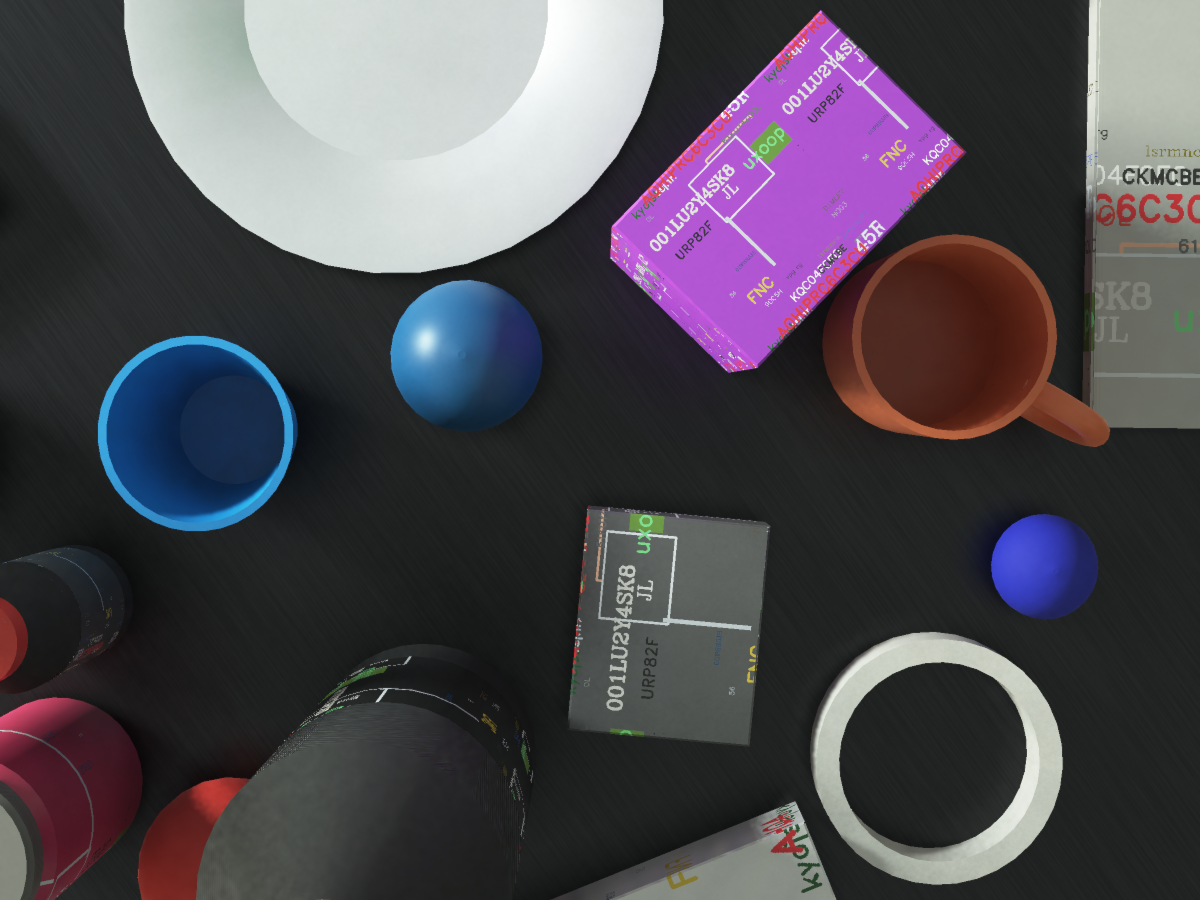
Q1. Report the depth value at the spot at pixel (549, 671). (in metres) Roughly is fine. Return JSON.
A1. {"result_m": 0.82}

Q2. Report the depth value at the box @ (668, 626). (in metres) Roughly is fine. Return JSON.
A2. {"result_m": 0.79}

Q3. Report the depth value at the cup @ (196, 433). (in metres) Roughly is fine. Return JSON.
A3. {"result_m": 0.82}

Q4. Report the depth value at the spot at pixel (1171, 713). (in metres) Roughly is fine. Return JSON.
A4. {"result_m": 0.82}

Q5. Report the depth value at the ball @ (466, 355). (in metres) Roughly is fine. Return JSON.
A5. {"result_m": 0.76}

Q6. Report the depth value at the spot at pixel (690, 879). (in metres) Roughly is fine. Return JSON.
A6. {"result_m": 0.79}

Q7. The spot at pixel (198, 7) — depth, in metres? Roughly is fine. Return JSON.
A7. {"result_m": 0.81}

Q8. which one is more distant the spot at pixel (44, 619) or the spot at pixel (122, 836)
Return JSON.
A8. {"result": "spot at pixel (122, 836)"}

